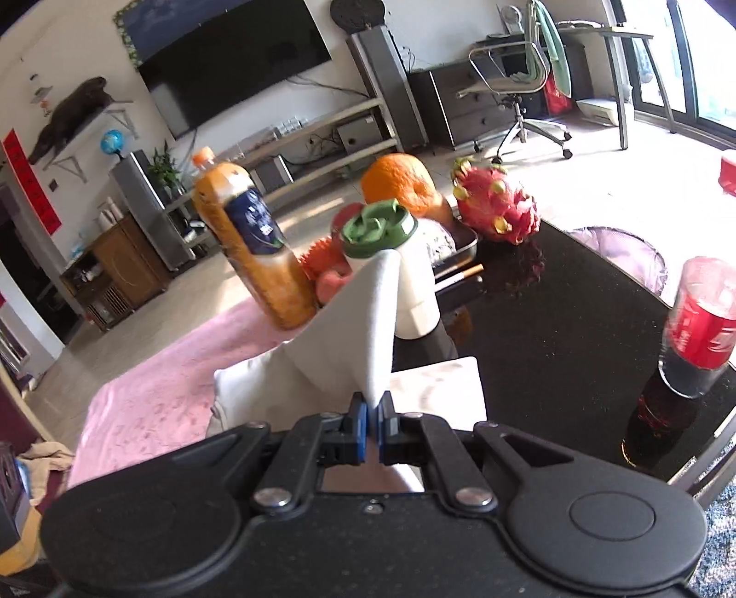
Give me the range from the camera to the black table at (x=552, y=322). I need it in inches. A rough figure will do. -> 14 inches
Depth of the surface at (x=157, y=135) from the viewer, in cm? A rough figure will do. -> 180 centimetres
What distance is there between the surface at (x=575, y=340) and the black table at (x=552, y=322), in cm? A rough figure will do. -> 4 centimetres
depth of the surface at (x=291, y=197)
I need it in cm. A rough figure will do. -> 231 centimetres
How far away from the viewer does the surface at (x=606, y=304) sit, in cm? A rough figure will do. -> 34 centimetres
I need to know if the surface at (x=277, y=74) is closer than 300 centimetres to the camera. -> yes
